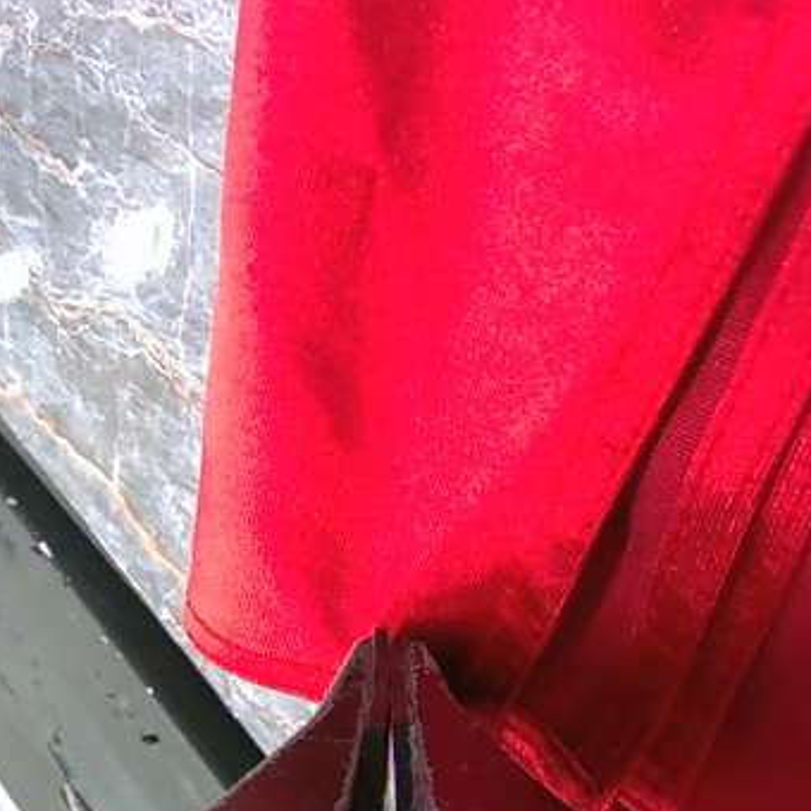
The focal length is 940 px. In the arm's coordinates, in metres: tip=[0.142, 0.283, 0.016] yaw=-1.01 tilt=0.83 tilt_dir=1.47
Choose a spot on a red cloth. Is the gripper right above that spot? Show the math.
Red cloth: pixel (692, 330)
Where the gripper would land: (430, 643)
Offset right in the image ≈ 0.039 m
Offset up in the image ≈ 0.056 m
Image right, in the arm's axes = (cos(yaw), sin(yaw)) = (cos(-1.01), sin(-1.01)) = (0.532, -0.847)
Image up, in the arm's axes = (-sin(yaw), cos(yaw)) = (0.847, 0.532)
Move = offset right · image right + offset up · image up = 0.039 · (0.532, -0.847) + 0.056 · (0.847, 0.532) = (0.068, -0.003) m
New position = tip + move = (0.142, 0.283) + (0.068, -0.003) = (0.210, 0.280) m
Distance to move = √(0.068² + (-0.003)²) = 0.068 m
Lined up (within 0.02 m)? 0.068 ≥ 0.02, so no
